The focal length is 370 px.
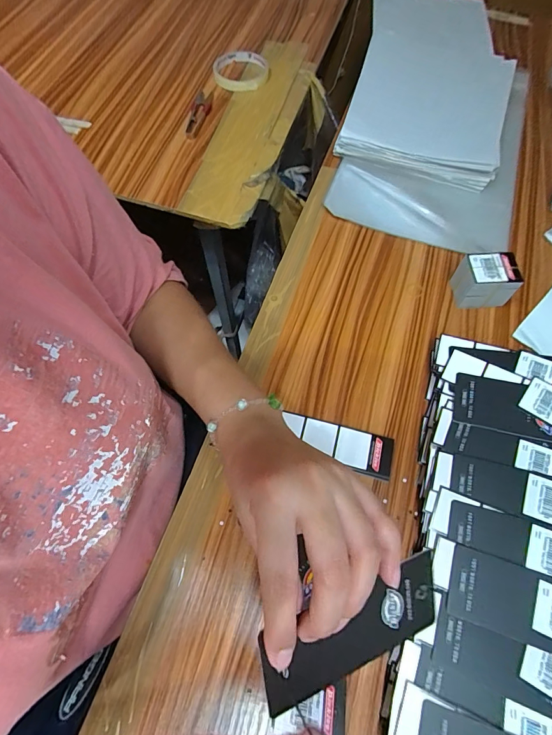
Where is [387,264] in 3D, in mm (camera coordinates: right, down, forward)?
(134, -125, 447)

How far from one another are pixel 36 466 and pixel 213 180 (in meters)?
0.43

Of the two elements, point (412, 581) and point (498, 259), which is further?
point (498, 259)

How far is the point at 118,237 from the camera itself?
273 millimetres

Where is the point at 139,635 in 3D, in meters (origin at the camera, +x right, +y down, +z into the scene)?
(-0.108, 0.212, 0.293)

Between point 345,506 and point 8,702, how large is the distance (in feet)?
0.63

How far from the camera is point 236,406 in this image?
25.6cm

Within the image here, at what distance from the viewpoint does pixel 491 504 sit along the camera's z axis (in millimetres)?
305

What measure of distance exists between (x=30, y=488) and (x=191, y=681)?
0.678 ft

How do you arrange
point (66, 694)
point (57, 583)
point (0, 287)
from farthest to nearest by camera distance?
point (66, 694) → point (57, 583) → point (0, 287)

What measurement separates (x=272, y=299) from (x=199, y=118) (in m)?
0.34

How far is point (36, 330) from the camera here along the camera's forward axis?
17.8 cm

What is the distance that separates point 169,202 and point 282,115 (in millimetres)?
224

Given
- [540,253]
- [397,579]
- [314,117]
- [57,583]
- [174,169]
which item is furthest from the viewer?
[314,117]

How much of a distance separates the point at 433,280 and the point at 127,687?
19.01 inches

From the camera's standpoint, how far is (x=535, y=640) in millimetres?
262

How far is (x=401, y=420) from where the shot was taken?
0.37 m

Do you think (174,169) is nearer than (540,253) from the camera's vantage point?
No

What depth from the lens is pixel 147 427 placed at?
249 millimetres

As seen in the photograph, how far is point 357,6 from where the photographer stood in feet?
2.97

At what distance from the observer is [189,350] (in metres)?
0.30

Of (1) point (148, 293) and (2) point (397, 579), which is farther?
(1) point (148, 293)

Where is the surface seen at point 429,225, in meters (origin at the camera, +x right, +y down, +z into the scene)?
(0.200, -0.185, 0.483)
